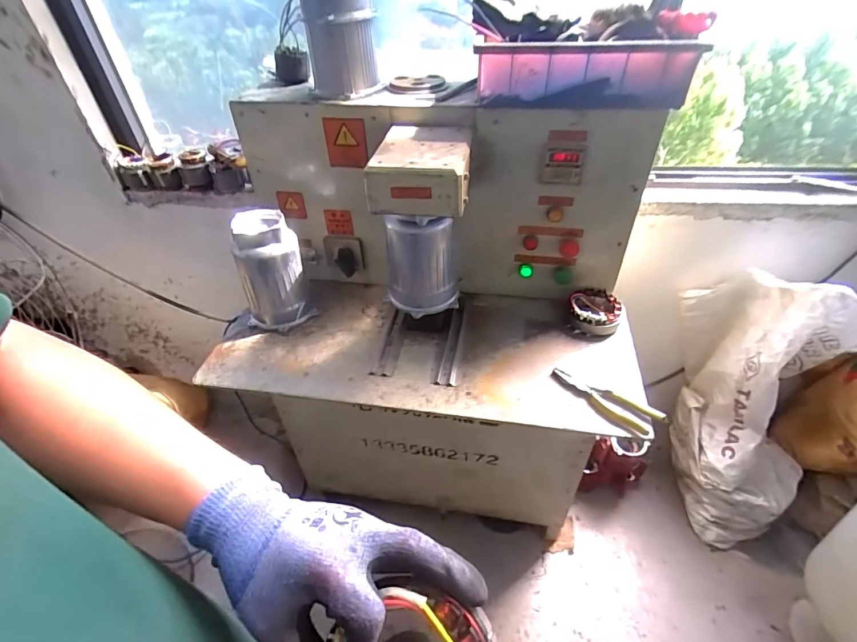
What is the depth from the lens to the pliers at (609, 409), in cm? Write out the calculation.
Edge pixels: (555, 367), (667, 423)
Physical size across the view ≈ 22.3 cm
Size in the image = √((667 − 555)² + (423 − 367)²) = 125 px
Focal length ≈ 440 px
Distance from the camera = focal length × physical size / size in the image = 440 × 22.3 / 125 = 78.5 cm
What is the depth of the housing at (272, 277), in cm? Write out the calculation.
Edge pixels: (255, 209), (286, 330)
Physical size across the view ≈ 26.6 cm
Size in the image = √((286 − 255)² + (330 − 209)²) = 125 px
Distance from the camera = focal length × physical size / size in the image = 440 × 26.6 / 125 = 93.6 cm
